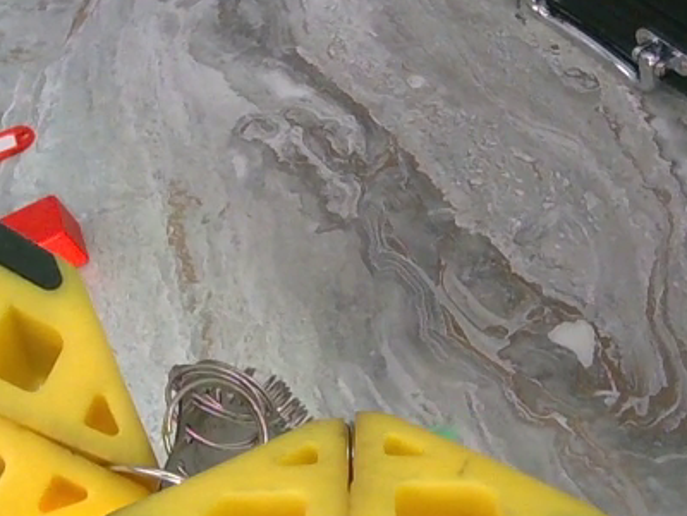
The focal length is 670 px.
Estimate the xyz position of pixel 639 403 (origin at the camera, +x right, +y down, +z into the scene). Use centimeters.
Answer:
(12.1, 5.9, 28.0)

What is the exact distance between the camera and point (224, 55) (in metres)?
0.432

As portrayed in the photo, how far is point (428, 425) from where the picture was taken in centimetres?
28.9

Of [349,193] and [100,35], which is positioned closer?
[349,193]

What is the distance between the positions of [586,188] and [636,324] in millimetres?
76

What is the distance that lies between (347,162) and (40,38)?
26.9 centimetres

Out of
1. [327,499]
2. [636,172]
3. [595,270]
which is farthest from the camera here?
[636,172]

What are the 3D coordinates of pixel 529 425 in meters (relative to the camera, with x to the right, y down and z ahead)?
(0.077, 0.068, 0.282)

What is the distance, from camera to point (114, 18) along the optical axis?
473 mm

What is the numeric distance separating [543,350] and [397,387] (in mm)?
66

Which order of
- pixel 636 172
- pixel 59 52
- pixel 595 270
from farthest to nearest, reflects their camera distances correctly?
pixel 59 52 > pixel 636 172 > pixel 595 270

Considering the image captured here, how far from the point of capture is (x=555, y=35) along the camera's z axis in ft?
1.298

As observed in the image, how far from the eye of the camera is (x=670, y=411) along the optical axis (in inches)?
10.87

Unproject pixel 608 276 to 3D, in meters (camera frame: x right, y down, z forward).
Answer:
(0.122, 0.008, 0.310)

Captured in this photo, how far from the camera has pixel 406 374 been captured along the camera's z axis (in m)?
0.302

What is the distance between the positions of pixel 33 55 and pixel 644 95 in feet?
1.328

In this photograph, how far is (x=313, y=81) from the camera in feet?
1.333

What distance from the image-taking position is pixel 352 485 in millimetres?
74

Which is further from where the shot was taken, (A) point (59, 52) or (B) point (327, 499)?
(A) point (59, 52)

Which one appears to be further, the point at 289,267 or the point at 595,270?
the point at 289,267

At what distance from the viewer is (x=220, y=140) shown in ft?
1.290

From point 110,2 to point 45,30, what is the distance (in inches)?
2.03
